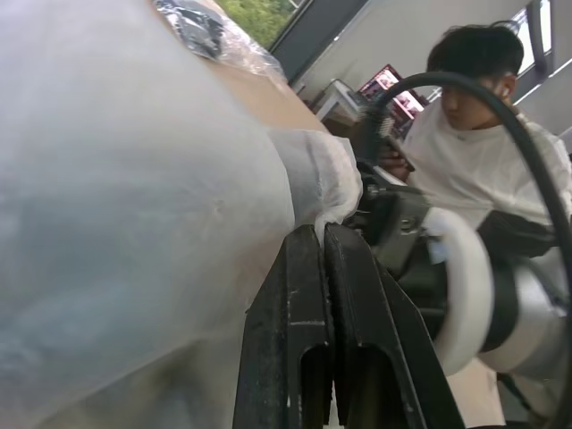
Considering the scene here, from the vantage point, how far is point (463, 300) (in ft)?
0.423

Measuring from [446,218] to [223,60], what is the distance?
424 mm

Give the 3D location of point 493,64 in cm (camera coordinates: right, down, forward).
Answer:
(51.0, -37.3, 85.8)

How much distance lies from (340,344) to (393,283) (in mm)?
17

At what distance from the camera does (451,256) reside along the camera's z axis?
0.135 metres

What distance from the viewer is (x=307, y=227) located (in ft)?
0.279

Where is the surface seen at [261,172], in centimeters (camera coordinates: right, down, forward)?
(-0.7, -1.2, 9.5)

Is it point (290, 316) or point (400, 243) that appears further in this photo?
point (400, 243)

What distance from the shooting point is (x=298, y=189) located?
3.80 inches

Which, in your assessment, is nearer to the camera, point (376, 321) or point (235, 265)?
point (376, 321)

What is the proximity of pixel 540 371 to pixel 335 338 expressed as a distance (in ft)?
0.551

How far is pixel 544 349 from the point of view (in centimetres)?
16.2

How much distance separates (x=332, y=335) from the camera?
0.202 feet

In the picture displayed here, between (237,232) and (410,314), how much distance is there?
4.5cm

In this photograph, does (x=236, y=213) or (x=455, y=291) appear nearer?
(x=236, y=213)

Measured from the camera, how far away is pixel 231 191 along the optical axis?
89 mm

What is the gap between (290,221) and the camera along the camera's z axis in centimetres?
9.3

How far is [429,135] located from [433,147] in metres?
0.037

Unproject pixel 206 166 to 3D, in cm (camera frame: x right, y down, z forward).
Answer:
(-2.0, -1.2, 8.9)

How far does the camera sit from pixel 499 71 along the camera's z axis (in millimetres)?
861

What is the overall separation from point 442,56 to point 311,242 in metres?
1.014

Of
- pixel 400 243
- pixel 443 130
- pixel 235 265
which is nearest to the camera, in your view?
pixel 235 265

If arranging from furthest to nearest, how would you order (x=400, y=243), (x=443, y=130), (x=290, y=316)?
(x=443, y=130), (x=400, y=243), (x=290, y=316)
